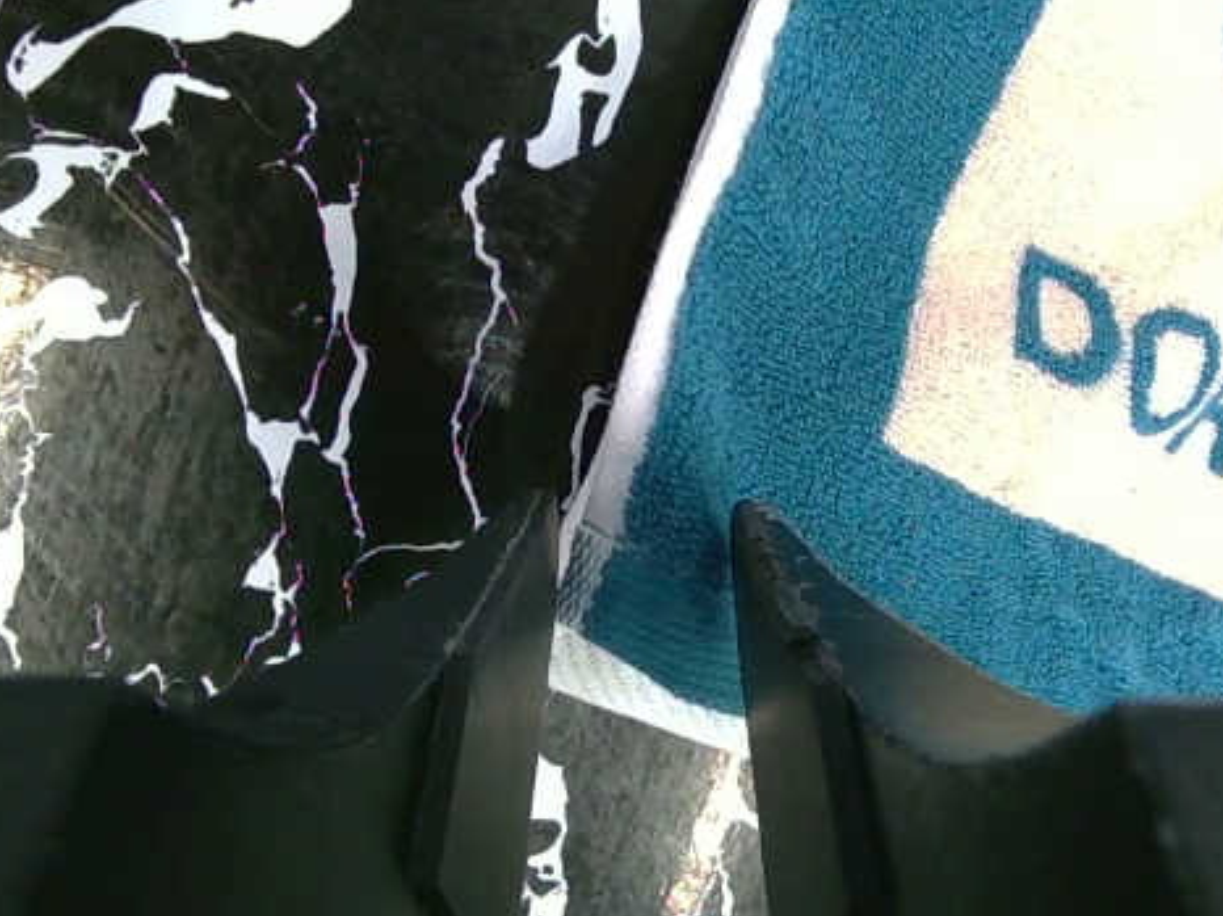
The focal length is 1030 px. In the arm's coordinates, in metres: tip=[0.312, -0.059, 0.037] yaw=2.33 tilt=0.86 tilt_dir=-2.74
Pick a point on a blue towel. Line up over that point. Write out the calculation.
Blue towel: pixel (1069, 284)
Spot straight below the gripper: (594, 507)
Offset right in the picture ≈ 0.094 m
Offset up in the picture ≈ 0.039 m
Picture right, in the arm's axes = (cos(yaw), sin(yaw)) = (cos(2.33), sin(2.33)) = (-0.688, 0.725)
Picture up, in the arm's axes = (-sin(yaw), cos(yaw)) = (-0.725, -0.688)
Move = offset right × picture right + offset up × picture up = 0.094 × (-0.688, 0.725) + 0.039 × (-0.725, -0.688) = (-0.093, 0.041) m
Target = tip + move = (0.312, -0.059) + (-0.093, 0.041) = (0.219, -0.018) m
Distance to move = √((-0.093)² + 0.041²) = 0.102 m
Lined up before the move (within 0.02 m)? 0.102 ≥ 0.02, so no
